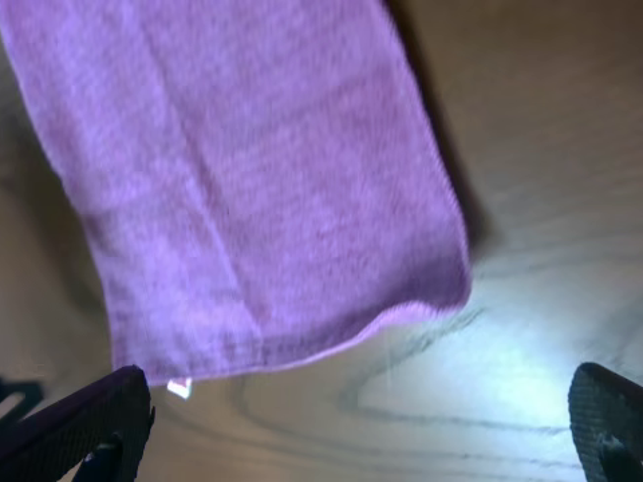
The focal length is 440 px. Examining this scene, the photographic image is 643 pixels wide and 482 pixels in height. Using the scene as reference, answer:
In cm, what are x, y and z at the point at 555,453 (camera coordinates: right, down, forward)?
(10.9, 9.9, 19.4)

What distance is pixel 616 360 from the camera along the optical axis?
170mm

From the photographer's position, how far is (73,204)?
35.1 centimetres

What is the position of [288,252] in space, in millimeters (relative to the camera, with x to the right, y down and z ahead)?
(-18, 6, 248)

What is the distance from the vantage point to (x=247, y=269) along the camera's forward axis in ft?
0.882

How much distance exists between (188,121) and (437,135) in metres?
0.152

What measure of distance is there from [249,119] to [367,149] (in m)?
0.072

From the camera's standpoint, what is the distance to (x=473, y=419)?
21.3cm

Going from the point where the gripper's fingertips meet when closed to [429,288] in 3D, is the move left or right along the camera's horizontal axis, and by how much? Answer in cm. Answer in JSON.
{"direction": "right", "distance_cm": 4.3}

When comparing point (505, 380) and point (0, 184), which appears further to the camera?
point (0, 184)

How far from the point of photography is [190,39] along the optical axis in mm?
246

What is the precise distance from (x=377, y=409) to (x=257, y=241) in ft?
0.386

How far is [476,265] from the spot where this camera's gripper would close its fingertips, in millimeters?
119

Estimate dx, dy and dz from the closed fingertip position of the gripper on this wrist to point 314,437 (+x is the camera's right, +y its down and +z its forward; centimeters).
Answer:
(-1.1, 9.1, 18.4)

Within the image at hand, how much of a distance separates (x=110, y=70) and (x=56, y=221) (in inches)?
6.05

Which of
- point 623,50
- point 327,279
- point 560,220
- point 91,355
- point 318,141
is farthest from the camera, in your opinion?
point 91,355

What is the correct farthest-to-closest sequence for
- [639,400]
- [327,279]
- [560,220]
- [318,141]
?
[327,279], [318,141], [560,220], [639,400]

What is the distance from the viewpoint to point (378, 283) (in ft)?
0.723

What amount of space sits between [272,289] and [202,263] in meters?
0.057

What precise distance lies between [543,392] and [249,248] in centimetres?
17.3

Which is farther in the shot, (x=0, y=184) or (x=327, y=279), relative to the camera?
(x=0, y=184)

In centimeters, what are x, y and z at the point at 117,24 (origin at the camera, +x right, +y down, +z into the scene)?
(-12.5, -13.4, 27.6)

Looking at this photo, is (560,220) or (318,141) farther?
(318,141)

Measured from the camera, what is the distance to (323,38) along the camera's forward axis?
0.202 metres

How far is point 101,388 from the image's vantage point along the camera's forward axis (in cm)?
8.4

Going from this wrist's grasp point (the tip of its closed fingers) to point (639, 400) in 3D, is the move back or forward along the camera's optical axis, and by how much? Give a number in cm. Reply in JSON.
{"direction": "back", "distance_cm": 2.3}

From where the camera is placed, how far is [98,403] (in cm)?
8.2
